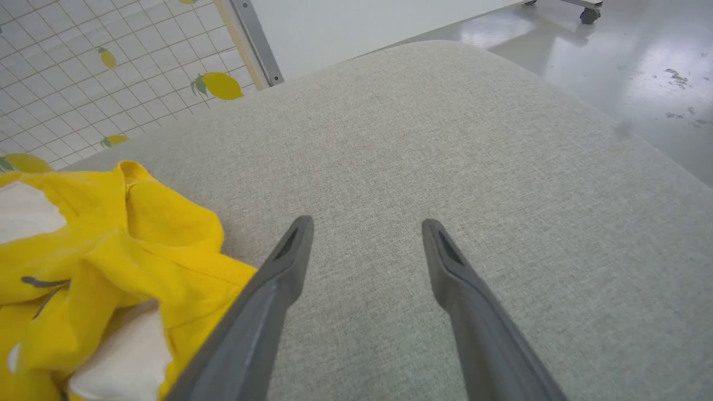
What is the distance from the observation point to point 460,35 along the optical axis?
109.9cm

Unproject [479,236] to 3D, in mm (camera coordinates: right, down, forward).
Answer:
(67, 21, 150)

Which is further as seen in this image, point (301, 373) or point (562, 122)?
point (562, 122)

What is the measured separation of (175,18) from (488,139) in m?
0.767

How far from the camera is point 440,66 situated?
284 mm

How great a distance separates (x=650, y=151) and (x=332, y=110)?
235 millimetres

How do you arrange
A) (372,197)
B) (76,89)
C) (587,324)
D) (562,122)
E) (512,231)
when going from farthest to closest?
1. (76,89)
2. (562,122)
3. (372,197)
4. (512,231)
5. (587,324)

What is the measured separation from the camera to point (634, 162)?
16.6 centimetres

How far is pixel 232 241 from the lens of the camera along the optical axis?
0.172 m

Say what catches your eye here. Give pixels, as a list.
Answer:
- pale glossy floor (612, 49)

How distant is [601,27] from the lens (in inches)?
37.34

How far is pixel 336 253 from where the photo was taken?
156 mm

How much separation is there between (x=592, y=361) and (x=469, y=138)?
0.145 meters

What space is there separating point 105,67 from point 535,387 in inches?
37.05

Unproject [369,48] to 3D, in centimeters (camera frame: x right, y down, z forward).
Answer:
(4.4, -54.9, 100.1)

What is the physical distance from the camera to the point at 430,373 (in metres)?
0.116

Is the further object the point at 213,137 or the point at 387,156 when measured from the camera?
the point at 213,137

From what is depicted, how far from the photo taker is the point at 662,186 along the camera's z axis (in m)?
0.153
